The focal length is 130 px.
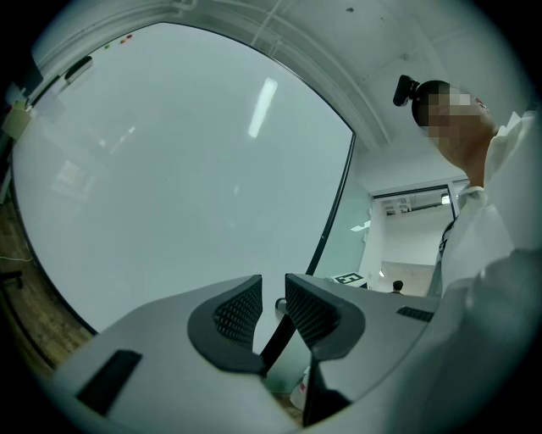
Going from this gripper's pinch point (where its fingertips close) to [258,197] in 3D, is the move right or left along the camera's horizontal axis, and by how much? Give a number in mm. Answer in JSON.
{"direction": "left", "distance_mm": 38}

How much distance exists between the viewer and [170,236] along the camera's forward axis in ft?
0.604

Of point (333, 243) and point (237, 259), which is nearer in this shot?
point (237, 259)

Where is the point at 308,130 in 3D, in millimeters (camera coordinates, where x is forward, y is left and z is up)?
(354, -112, 272)

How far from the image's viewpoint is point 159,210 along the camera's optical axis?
17.9 cm

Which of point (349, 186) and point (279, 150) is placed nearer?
point (279, 150)

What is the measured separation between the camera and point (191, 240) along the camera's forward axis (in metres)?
0.201

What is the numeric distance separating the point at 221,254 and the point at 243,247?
44 mm

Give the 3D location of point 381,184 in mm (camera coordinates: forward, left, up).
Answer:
(1347, -1406, 410)

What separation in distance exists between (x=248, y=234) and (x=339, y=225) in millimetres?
1086

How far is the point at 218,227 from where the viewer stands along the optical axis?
8.80 inches

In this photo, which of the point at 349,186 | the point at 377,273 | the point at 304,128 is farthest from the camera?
the point at 377,273

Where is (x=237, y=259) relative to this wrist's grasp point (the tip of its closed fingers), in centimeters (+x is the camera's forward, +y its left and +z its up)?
(12.4, 7.6, -3.1)

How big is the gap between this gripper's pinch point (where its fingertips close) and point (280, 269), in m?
0.174

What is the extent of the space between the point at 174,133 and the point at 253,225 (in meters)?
0.249

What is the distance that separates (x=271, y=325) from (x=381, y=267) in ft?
11.407

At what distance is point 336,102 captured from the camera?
147.3 cm

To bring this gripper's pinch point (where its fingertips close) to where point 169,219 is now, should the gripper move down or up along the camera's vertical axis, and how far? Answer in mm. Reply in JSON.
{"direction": "up", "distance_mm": 46}

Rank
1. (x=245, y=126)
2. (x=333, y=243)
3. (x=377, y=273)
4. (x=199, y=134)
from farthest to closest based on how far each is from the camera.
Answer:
(x=377, y=273) > (x=333, y=243) > (x=245, y=126) > (x=199, y=134)

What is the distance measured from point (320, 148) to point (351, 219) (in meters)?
1.072

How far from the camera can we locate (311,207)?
32.4 centimetres

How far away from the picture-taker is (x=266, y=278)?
0.255 metres

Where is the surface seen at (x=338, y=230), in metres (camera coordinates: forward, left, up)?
(1.096, -0.597, -0.138)

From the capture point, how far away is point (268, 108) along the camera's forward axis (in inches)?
11.79

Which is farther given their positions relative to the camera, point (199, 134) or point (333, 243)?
point (333, 243)

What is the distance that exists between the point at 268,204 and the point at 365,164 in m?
2.258

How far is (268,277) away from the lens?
10.14 inches
